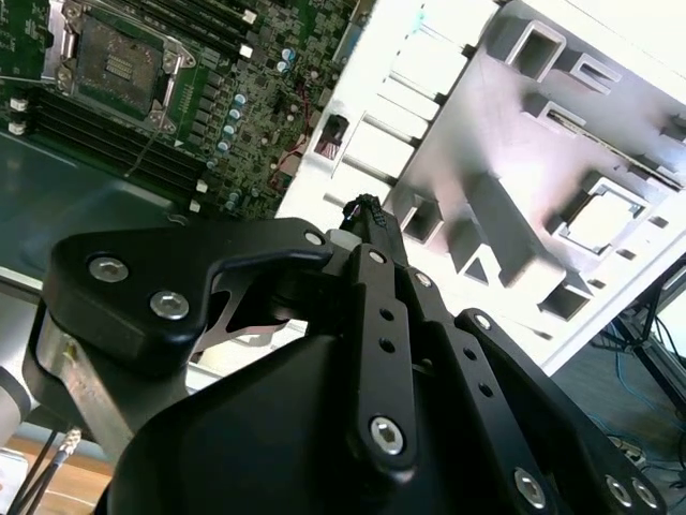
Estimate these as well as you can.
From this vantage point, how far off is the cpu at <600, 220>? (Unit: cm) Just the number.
36.8

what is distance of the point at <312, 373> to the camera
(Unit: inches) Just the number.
3.1

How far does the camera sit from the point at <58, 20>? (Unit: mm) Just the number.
295

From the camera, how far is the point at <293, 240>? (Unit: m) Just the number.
0.111

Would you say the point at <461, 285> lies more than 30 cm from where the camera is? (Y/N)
Y

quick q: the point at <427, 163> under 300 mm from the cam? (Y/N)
N

